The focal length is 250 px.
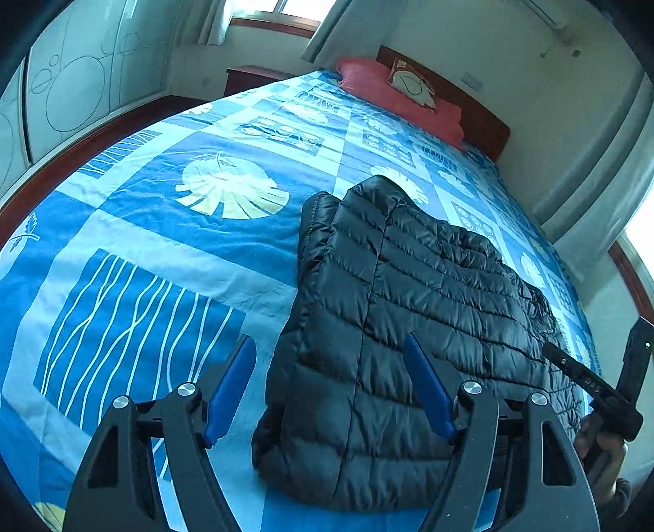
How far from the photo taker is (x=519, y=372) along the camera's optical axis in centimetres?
17.6

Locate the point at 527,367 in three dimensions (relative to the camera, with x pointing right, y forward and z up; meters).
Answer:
(0.198, 0.180, -0.094)

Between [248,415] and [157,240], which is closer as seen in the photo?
[248,415]

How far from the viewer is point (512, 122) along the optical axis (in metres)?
1.274

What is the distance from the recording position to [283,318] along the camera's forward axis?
197 mm

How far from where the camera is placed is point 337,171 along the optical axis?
390 millimetres

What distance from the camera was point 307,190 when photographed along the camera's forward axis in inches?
12.44

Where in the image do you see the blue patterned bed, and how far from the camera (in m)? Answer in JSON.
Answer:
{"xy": [164, 246], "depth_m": 0.187}

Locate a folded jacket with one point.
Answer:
[409,327]

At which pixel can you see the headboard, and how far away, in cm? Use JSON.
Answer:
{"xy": [482, 119], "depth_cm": 130.5}

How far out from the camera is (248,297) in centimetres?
19.5

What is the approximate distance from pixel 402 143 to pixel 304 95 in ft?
1.239

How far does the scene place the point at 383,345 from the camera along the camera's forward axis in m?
0.158

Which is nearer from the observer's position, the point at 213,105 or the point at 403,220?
the point at 403,220

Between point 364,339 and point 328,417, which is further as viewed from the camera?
point 364,339

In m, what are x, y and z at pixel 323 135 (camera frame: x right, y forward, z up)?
(-0.013, 0.495, 0.304)

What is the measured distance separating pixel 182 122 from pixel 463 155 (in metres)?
1.350

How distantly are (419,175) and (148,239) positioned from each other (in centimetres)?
59.4

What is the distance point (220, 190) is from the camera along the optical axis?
0.834 feet

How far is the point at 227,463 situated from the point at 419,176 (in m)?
0.646
